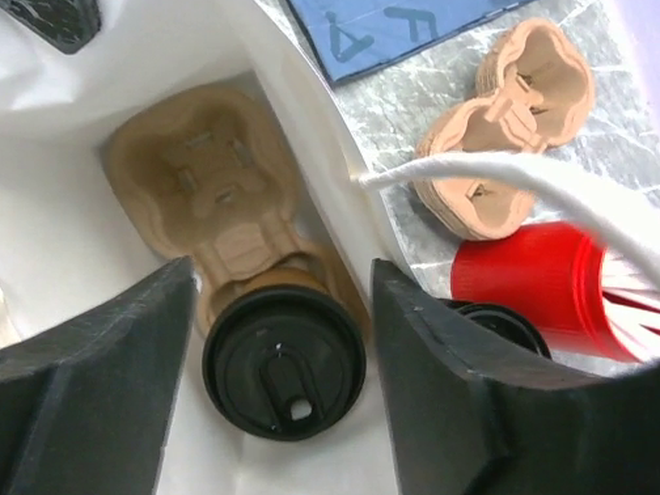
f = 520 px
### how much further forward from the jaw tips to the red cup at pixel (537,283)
~4.8 inches.

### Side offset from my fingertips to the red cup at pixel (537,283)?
Right 7.2 inches.

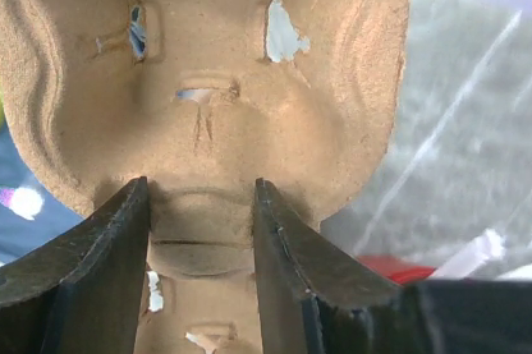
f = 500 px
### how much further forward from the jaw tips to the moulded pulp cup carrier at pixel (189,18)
~1.8 inches.

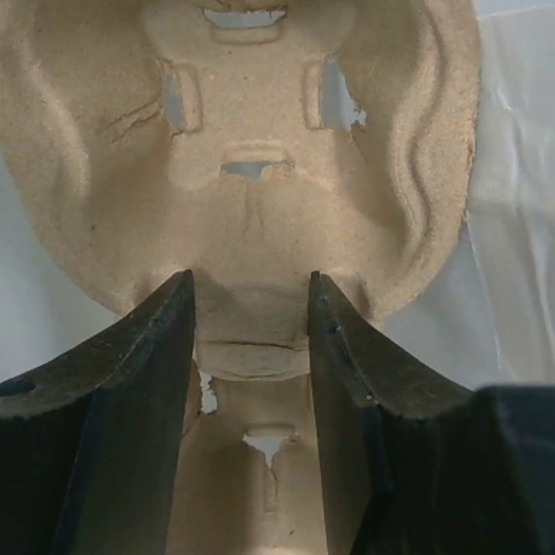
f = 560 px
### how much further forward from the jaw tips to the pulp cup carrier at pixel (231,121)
~1.6 inches.

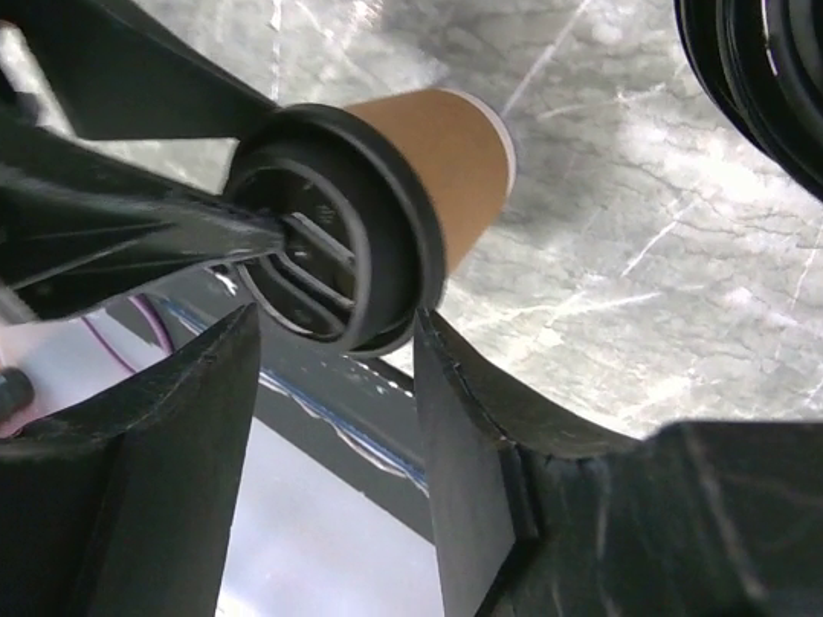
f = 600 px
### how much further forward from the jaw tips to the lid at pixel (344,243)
~1.5 inches.

